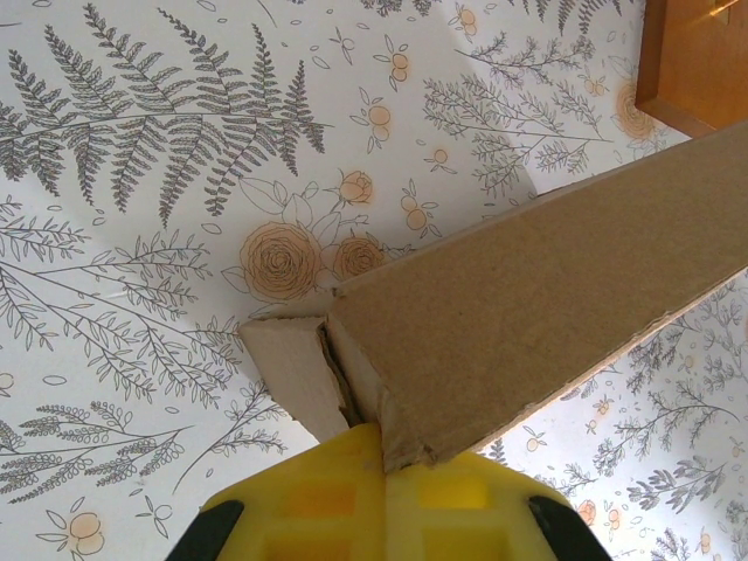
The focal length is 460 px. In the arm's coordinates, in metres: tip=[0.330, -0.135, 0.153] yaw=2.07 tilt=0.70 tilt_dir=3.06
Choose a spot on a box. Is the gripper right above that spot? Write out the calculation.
Box: pixel (445, 345)
Going straight down, the gripper lands at: (309, 407)
Gap right in the picture ≈ 0.003 m
Gap up in the picture ≈ 0.021 m
Picture right, in the arm's axes = (cos(yaw), sin(yaw)) = (cos(2.07), sin(2.07)) = (-0.479, 0.878)
Picture up, in the arm's axes = (-sin(yaw), cos(yaw)) = (-0.878, -0.479)
Move = gap right × picture right + gap up × picture up = 0.003 × (-0.479, 0.878) + 0.021 × (-0.878, -0.479) = (-0.020, -0.007) m
New position = tip + move = (0.330, -0.135) + (-0.020, -0.007) = (0.310, -0.142) m
Distance to move = √((-0.020)² + (-0.007)²) = 0.021 m
Lined up (within 0.02 m)? 0.021 ≥ 0.02, so no
